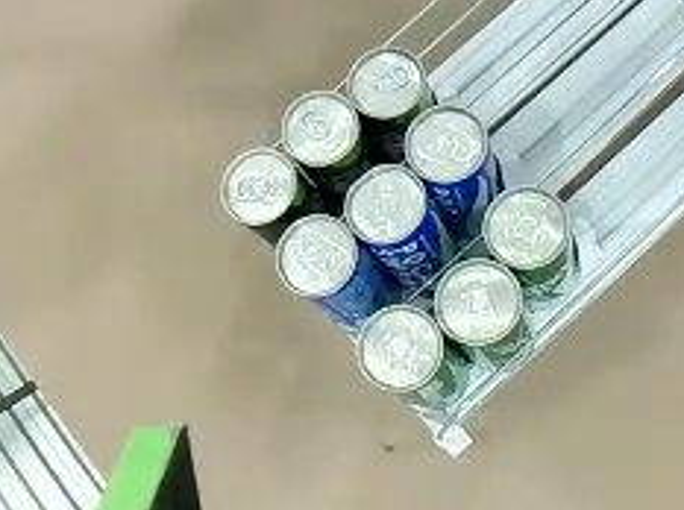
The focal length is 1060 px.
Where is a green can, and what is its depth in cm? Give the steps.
Pixel: (526, 227)
Edge pixels: (485, 243), (573, 243)
Size in the image = 573 - 485 = 88 px
Real size ≈ 5.2 cm
Distance from the camera = focal length * real size / size in the image = 1060 * 5.2 / 88 = 62.6 cm
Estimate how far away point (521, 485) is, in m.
0.71
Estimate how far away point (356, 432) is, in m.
0.74
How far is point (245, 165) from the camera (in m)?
0.68
